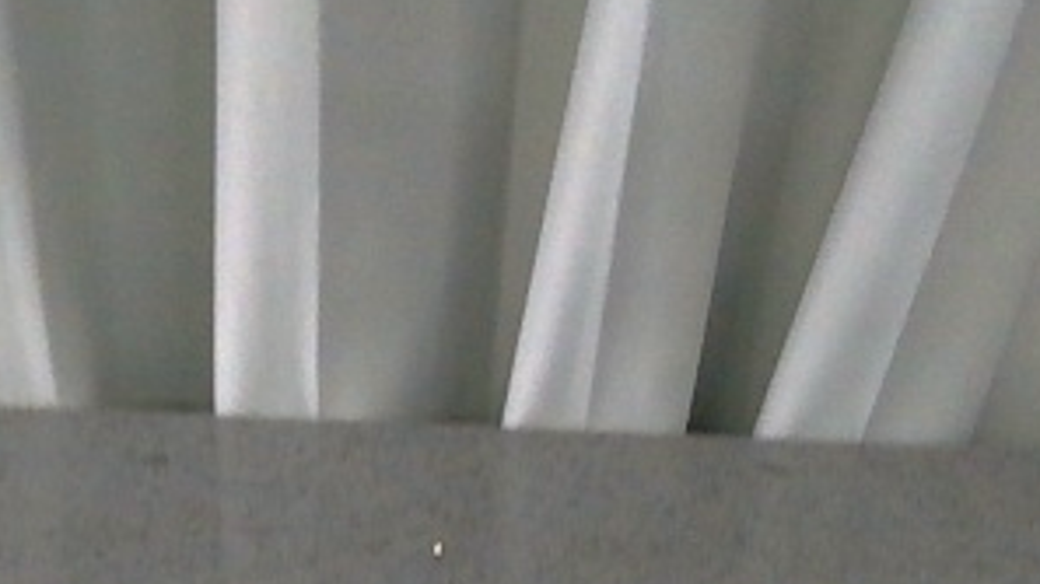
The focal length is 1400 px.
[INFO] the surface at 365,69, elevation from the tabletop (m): 0.173
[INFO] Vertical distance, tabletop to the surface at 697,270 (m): 0.089
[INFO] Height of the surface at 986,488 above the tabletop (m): 0.000
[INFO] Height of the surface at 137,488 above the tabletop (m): 0.000
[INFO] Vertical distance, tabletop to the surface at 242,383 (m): 0.018
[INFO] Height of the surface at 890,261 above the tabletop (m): 0.102
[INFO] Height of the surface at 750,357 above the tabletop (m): 0.034
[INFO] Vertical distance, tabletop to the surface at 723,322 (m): 0.050
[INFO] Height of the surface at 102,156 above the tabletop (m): 0.122
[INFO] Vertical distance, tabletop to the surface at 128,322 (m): 0.036
